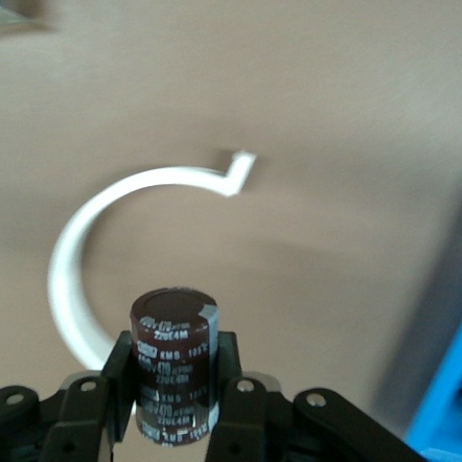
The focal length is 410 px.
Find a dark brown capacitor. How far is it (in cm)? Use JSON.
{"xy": [174, 364], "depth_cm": 12.6}
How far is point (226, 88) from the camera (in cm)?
24.6
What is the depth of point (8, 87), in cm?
25.3
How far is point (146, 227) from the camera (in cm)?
27.3
